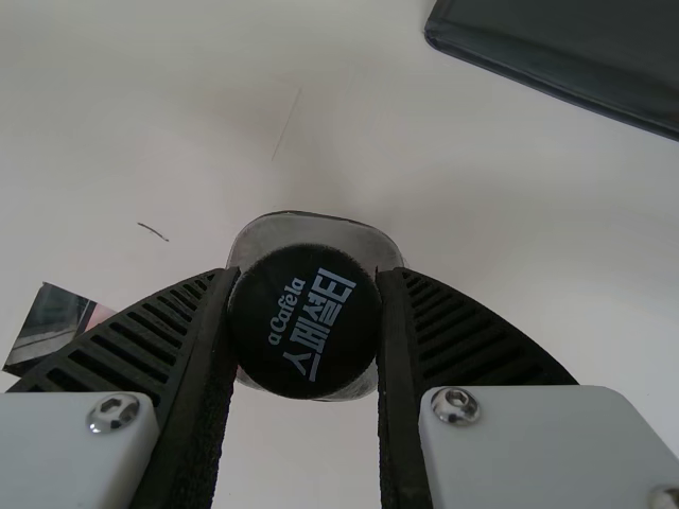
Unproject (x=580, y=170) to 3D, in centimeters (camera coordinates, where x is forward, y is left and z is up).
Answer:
(27.6, -16.1, 5.6)

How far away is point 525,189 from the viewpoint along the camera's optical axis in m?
0.27

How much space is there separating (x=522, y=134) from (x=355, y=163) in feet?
0.37

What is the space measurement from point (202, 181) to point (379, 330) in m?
0.20

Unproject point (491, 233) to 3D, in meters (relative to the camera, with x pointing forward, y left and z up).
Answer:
(0.271, -0.099, 0.013)

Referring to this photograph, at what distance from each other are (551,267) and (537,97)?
115mm

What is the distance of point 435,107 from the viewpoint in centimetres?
27.5

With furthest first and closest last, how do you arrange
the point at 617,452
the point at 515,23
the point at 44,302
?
1. the point at 44,302
2. the point at 515,23
3. the point at 617,452

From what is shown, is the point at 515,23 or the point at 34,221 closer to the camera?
the point at 515,23

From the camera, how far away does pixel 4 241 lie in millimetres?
263

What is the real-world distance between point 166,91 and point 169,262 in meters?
0.11

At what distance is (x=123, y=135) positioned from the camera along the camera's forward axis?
10.51 inches

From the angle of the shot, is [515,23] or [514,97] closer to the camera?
[515,23]

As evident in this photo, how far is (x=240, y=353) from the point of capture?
9.8 centimetres

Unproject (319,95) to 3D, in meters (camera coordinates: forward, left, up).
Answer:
(0.273, 0.013, 0.104)

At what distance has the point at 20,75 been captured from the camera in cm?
26.8

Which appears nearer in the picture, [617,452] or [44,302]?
[617,452]

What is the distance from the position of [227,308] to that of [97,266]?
20.8 cm

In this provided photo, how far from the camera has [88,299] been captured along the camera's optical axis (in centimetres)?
26.2

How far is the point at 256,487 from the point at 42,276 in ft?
0.62

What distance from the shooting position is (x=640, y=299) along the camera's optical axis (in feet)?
0.89

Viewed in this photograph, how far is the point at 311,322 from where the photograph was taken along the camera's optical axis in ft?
0.31

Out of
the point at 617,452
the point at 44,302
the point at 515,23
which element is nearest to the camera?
the point at 617,452
